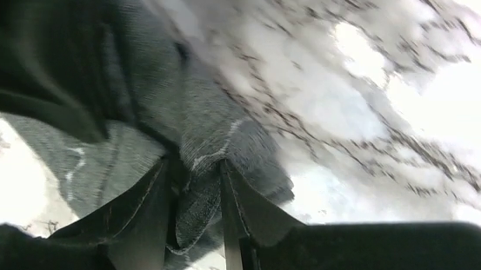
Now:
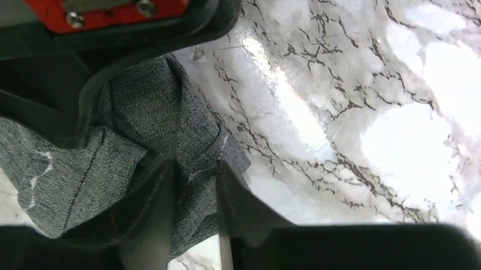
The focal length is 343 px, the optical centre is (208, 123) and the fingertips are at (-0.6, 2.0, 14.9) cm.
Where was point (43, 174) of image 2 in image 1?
[76, 169]
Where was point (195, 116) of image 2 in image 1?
[195, 103]
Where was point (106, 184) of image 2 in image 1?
[128, 179]
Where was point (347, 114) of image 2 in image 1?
[395, 79]
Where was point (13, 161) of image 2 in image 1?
[54, 158]
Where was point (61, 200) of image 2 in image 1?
[91, 193]
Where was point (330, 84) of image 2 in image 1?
[367, 47]
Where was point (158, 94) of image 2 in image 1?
[169, 81]
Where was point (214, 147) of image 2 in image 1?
[218, 132]
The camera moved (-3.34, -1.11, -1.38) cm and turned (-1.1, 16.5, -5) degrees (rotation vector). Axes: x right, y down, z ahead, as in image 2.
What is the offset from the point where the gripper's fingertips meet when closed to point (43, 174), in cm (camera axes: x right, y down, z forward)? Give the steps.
Match in image 1: (76, 169)
Lens distortion: small
Corrected for the turn = (76, 169) rotated by (1.1, -16.5, 5) degrees = (-59, 151)
Shift in x = -59 − 43 = -102 px
Pixels from centre = -59 − 208 = -267 px
Depth = (focal length × move right − pixels from centre × move ahead) ÷ shift = (343 × (-3.34) − (-267) × (-1.38)) ÷ (-102) = (-1145.62 − 368.46) ÷ (-102) = -1514.08 ÷ (-102) = 14.8 cm
Right of the camera ≈ -7.3 cm
Down from the camera ≈ 2.3 cm
From the fingertips = (right, down, depth) − fingertips = (-7.3, 2.3, 14.8) − (-0.6, 2.0, 14.9) = (-6.7, 0.3, -0.1) cm
Between the fingers? no
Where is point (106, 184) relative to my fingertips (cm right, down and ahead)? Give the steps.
Match in image 1: (128, 179)
Lens distortion: small
Corrected for the turn = (128, 179) rotated by (1.1, -16.5, 5) degrees = (8, 166)
Shift in x = 8 − 106 = -98 px
Pixels from centre = 8 − 208 = -200 px
Depth = (focal length × move right − pixels from centre × move ahead) ÷ shift = (343 × (-3.34) − (-200) × (-1.38)) ÷ (-98) = (-1145.62 − 276) ÷ (-98) = -1421.62 ÷ (-98) = 14.5 cm
Right of the camera = (x − centre x) × depth ÷ focal length = (106 − 208) × 14.5 ÷ 343 = -4.3 cm
Down from the camera = (y − centre y) × depth ÷ focal length = (184 − 123) × 14.5 ÷ 343 = 2.6 cm
From the fingertips = (right, down, depth) − fingertips = (-4.3, 2.6, 14.5) − (-0.6, 2.0, 14.9) = (-3.7, 0.6, -0.4) cm
Between the fingers? maybe
